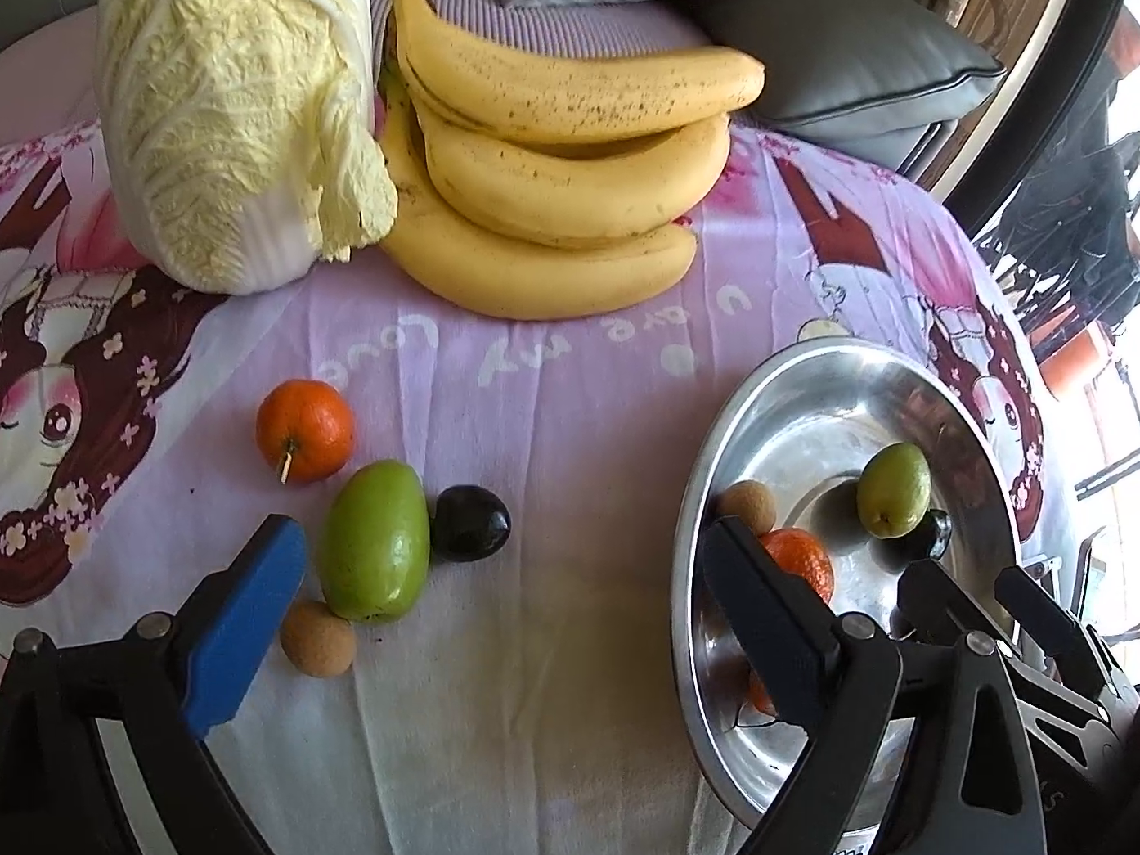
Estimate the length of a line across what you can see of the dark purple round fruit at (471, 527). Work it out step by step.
Real size ≈ 2.7 cm
Opposite edges: (471, 484), (471, 562)
Size in the image = 562 − 484 = 78 px
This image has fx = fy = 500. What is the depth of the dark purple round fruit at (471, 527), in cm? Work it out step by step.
Distance = focal length × real size ÷ size in the image = 500 × 2.7 ÷ 78 = 17.3 cm
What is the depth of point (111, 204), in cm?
24.1
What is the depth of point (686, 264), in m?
0.243
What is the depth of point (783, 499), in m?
0.195
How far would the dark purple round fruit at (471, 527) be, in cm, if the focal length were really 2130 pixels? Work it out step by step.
Distance = focal length × real size ÷ size in the image = 2130 × 2.7 ÷ 78 = 73.7 cm
